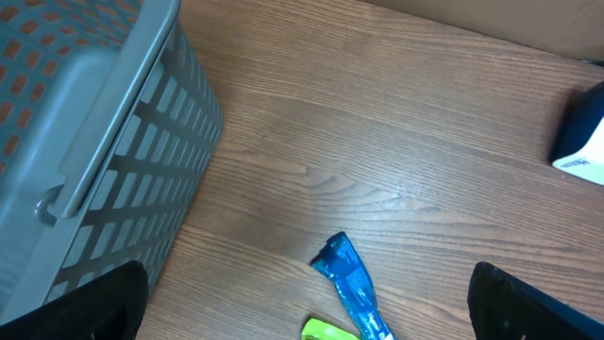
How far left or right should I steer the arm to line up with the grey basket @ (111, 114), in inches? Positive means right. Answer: -4
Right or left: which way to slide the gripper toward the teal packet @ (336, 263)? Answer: right
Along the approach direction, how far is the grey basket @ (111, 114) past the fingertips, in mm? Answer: 77
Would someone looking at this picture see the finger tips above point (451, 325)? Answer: yes
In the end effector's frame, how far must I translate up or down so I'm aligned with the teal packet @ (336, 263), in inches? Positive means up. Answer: -8
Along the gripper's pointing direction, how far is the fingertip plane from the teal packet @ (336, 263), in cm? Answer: 22
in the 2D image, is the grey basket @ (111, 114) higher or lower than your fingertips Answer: higher
